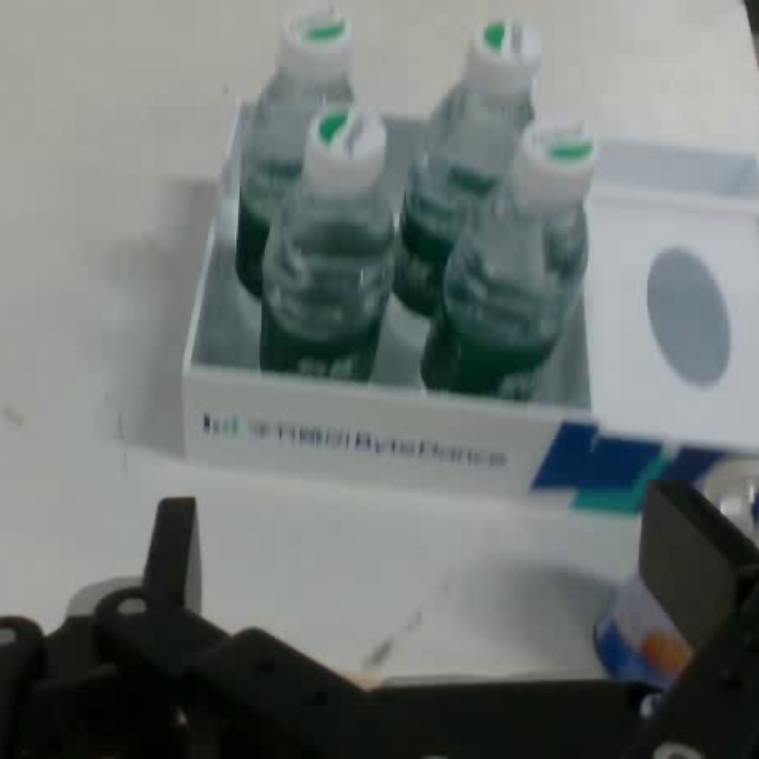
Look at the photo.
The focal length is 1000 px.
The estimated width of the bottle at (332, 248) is 53 mm.
